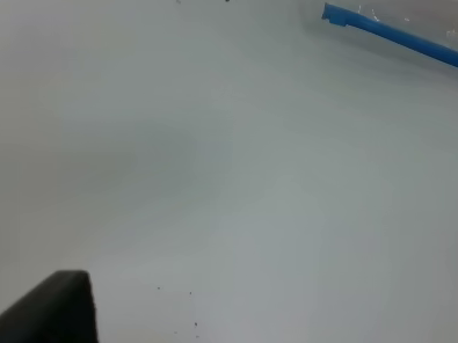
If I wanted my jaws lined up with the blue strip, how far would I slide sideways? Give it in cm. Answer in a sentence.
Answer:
I'd say 3.2 cm to the right.
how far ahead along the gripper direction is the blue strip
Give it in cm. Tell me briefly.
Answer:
Something like 37.3 cm.
